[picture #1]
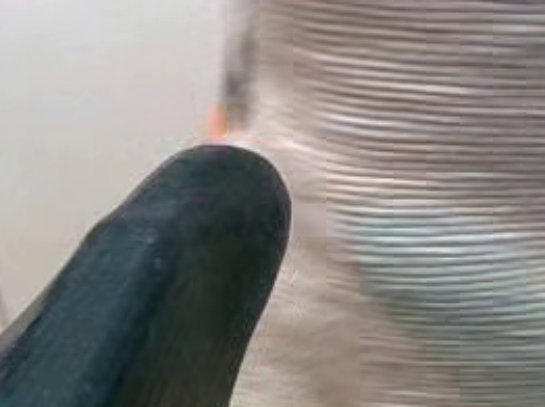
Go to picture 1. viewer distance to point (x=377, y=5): 10.3 cm.
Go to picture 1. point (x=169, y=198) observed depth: 8.6 cm.
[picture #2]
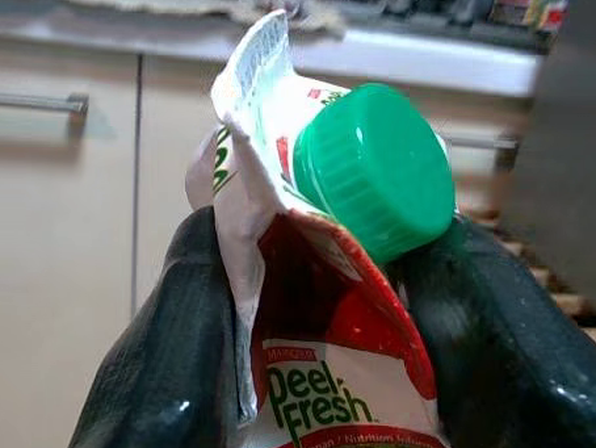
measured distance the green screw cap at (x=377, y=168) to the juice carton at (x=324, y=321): 2.9 cm.
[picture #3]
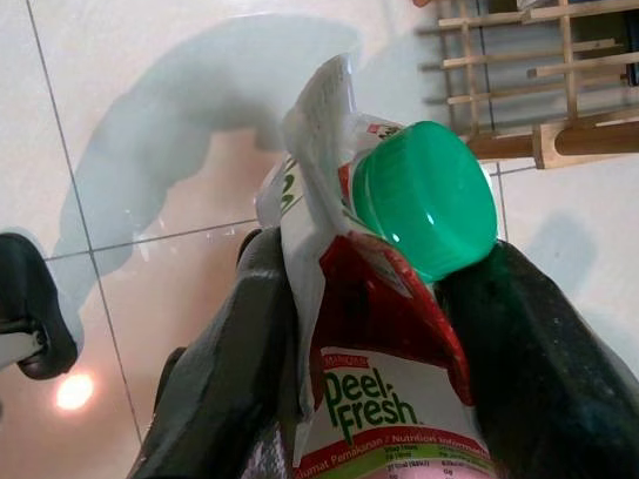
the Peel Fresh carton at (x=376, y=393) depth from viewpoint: 9.3 cm.
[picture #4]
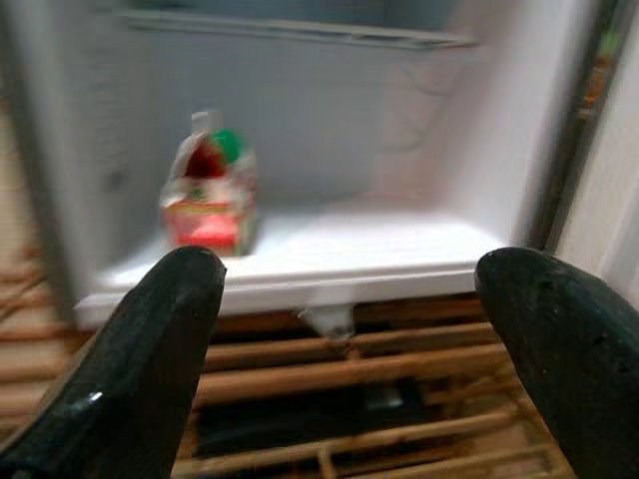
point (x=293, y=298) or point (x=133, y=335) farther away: Point (x=293, y=298).
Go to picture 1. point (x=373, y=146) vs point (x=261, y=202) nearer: Point (x=261, y=202).
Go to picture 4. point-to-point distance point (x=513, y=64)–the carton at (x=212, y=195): 27.4 cm.
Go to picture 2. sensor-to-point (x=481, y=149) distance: 56.7 cm.
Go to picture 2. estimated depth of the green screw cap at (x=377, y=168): 7.1 cm.
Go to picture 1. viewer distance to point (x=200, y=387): 8.1 cm.
